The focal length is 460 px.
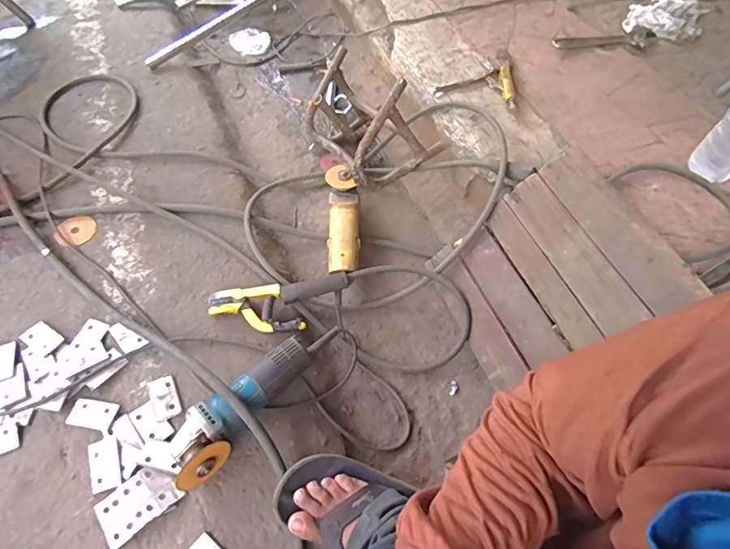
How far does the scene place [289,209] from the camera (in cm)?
103.6

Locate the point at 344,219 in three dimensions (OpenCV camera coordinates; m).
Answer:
(-0.041, -0.110, 0.918)

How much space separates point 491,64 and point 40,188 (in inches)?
40.24

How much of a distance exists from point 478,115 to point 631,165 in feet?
1.042

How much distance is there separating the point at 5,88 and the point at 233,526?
47.54 inches

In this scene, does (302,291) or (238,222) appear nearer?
(302,291)

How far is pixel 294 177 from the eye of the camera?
1.076m

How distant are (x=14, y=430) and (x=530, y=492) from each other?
2.467 feet

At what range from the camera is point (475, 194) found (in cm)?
95.4

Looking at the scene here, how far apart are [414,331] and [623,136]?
591 mm

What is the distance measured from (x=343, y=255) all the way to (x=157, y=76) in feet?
2.456

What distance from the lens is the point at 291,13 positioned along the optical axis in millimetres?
1436

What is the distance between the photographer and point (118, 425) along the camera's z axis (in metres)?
0.704

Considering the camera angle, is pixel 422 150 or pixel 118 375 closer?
pixel 118 375

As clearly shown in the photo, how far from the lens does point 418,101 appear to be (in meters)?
1.061

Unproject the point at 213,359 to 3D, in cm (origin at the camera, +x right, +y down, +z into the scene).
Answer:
(-25.8, 14.4, 78.0)

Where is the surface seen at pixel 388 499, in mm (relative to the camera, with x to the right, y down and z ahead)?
(31, 304, 618)

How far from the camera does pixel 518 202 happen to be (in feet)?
2.689

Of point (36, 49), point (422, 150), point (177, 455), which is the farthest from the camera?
point (36, 49)

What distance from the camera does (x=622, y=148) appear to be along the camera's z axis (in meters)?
0.925

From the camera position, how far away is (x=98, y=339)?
77.6 cm

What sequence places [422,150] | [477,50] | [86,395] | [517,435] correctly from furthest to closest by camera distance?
[477,50] > [422,150] > [86,395] > [517,435]
